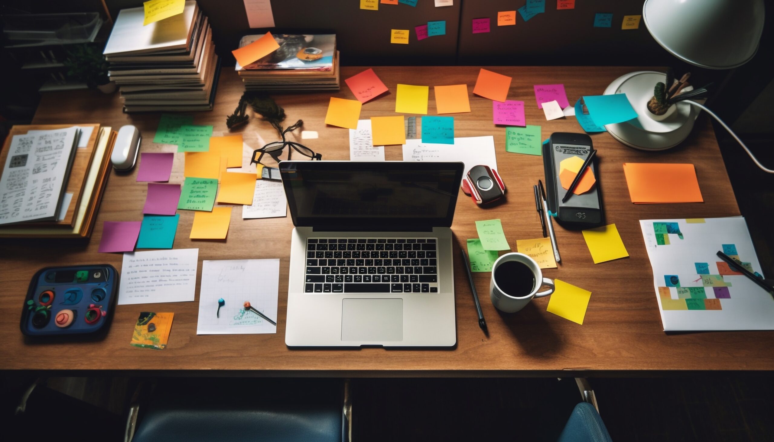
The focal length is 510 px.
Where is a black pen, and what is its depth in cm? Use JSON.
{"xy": [473, 289], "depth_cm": 94.9}
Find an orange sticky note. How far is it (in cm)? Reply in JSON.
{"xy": [662, 182], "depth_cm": 105.4}
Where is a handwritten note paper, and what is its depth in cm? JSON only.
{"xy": [158, 276], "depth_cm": 97.6}
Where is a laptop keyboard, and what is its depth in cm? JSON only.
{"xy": [372, 266], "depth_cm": 96.2}
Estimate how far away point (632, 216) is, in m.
1.027
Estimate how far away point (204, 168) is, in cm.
108.2
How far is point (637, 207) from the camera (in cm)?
103.6
